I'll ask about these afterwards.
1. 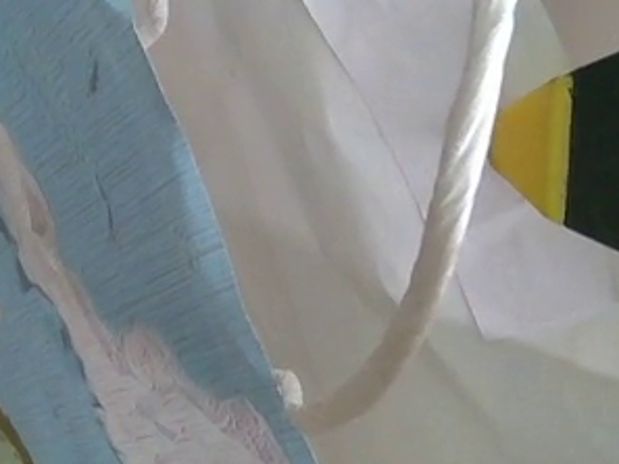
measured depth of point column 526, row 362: 24.6 cm
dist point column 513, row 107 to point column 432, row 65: 3.4 cm
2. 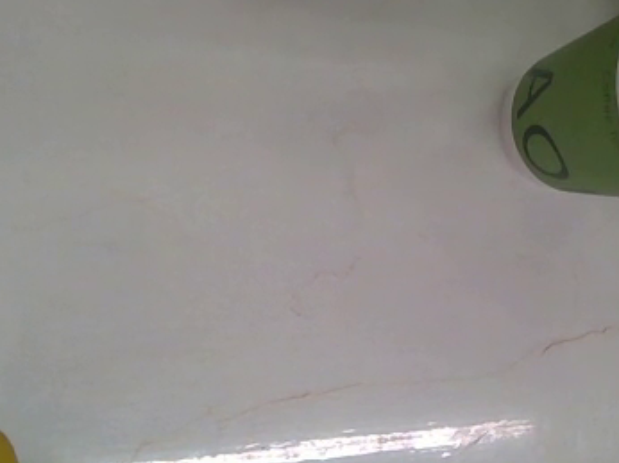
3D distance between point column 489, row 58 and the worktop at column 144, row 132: 16.1 cm
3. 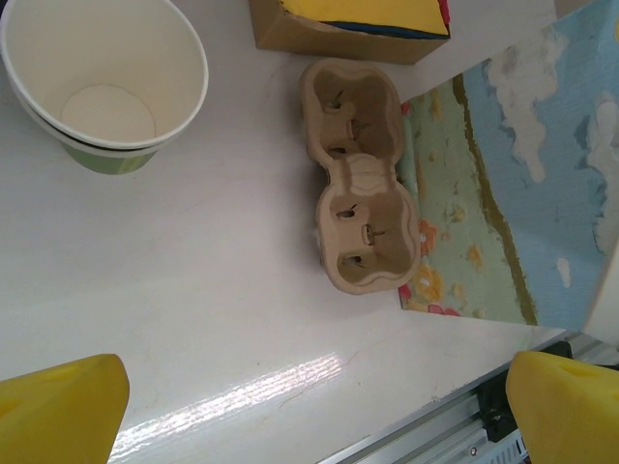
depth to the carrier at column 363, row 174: 34.3 cm
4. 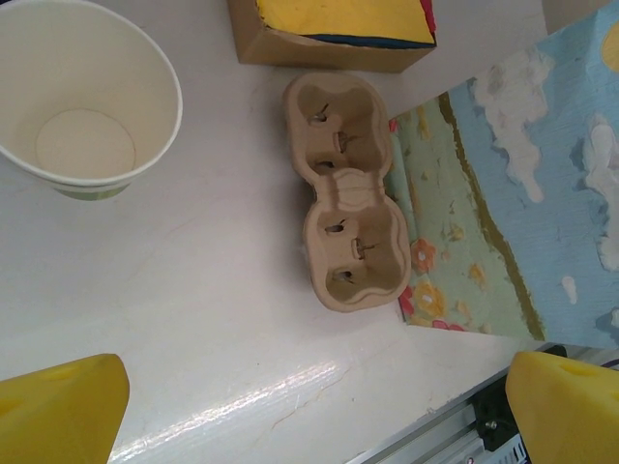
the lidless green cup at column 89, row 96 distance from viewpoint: 25.1 cm
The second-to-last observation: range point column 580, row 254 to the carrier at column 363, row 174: 17.5 cm
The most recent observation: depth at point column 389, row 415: 39.5 cm
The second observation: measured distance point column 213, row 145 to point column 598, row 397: 22.3 cm
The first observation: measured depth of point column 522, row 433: 24.7 cm
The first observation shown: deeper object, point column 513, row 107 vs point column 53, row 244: point column 513, row 107
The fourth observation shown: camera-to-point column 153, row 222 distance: 30.2 cm
